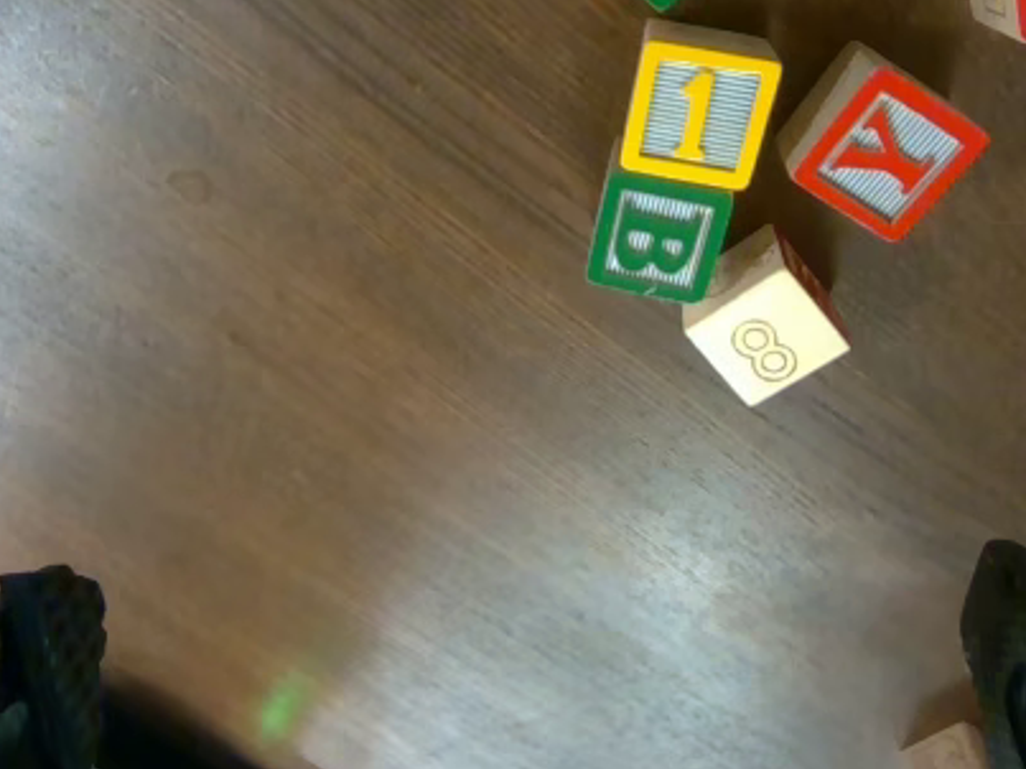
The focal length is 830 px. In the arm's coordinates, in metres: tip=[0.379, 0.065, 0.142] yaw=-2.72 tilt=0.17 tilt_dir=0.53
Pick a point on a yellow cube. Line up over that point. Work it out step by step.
Yellow cube: pixel (706, 72)
Going straight down, the gripper lands at: (587, 230)
Offset right in the picture ≈ 0.023 m
Offset up in the picture ≈ 0.040 m
Picture right, in the arm's axes = (cos(yaw), sin(yaw)) = (cos(-2.72), sin(-2.72)) = (-0.912, -0.409)
Picture up, in the arm's axes = (-sin(yaw), cos(yaw)) = (0.409, -0.912)
Move = offset right · picture right + offset up · picture up = 0.023 · (-0.912, -0.409) + 0.040 · (0.409, -0.912) = (-0.005, -0.046) m
Target = tip + move = (0.379, 0.065) + (-0.005, -0.046) = (0.374, 0.019) m
Distance to move = √((-0.005)² + (-0.046)²) = 0.046 m
Already lined up (within 0.02 m)? 0.046 ≥ 0.02, so no
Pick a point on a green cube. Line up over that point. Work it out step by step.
Green cube: pixel (663, 217)
Going straight down, the gripper lands at: (587, 230)
Offset right in the picture ≈ 0.018 m
Offset up in the picture ≈ 0.005 m
Picture right, in the arm's axes = (cos(yaw), sin(yaw)) = (cos(-2.72), sin(-2.72)) = (-0.912, -0.409)
Picture up, in the arm's axes = (-sin(yaw), cos(yaw)) = (0.409, -0.912)
Move = offset right · picture right + offset up · picture up = 0.018 · (-0.912, -0.409) + 0.005 · (0.409, -0.912) = (-0.014, -0.012) m
Target = tip + move = (0.379, 0.065) + (-0.014, -0.012) = (0.365, 0.053) m
Distance to move = √((-0.014)² + (-0.012)²) = 0.018 m
Already lined up (within 0.02 m)? 0.018 < 0.02, so yes
